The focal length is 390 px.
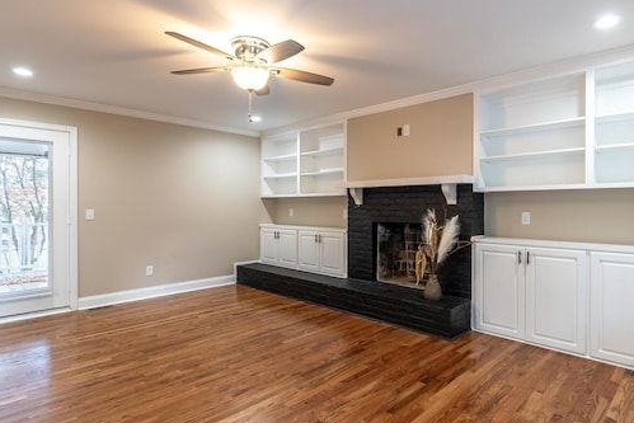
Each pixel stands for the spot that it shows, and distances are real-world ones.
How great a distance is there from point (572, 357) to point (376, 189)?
2644 millimetres

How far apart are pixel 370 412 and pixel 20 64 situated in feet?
13.4

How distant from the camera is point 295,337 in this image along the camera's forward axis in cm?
384

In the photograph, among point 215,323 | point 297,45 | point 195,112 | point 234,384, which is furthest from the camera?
point 195,112

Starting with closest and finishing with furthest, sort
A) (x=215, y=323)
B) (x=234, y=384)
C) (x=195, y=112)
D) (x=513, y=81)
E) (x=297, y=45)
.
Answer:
(x=297, y=45) → (x=234, y=384) → (x=513, y=81) → (x=215, y=323) → (x=195, y=112)

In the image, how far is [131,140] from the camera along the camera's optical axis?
5.38 m

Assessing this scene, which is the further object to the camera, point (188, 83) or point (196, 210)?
point (196, 210)

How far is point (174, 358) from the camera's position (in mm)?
3422

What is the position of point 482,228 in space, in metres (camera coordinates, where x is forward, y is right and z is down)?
(4.00, 1.76, 0.17)

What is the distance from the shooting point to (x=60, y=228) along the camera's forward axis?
487 centimetres

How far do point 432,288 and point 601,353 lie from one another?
4.88 ft

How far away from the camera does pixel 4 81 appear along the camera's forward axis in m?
4.20

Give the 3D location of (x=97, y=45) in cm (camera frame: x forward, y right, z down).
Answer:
(311, -169, -129)

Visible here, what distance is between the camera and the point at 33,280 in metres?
4.77

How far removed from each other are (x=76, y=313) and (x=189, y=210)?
1.86 m

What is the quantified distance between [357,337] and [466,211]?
1.67 meters

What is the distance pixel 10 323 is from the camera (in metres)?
4.56

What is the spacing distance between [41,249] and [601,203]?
589 centimetres

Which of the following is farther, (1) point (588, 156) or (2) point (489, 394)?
(1) point (588, 156)

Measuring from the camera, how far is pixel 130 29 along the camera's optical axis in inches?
111

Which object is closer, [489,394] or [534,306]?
[489,394]

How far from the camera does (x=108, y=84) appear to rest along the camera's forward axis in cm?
419

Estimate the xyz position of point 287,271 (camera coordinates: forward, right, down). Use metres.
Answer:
(5.85, -0.41, 0.87)
